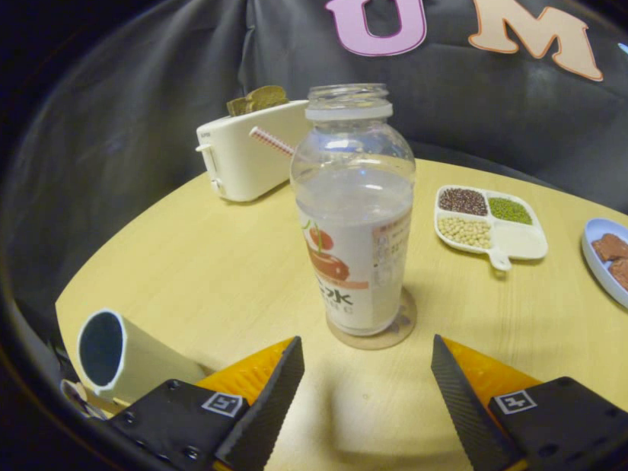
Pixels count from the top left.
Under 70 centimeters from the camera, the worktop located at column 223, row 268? yes
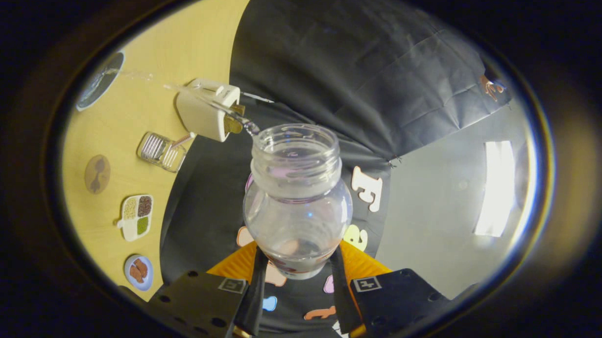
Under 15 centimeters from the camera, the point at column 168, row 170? no
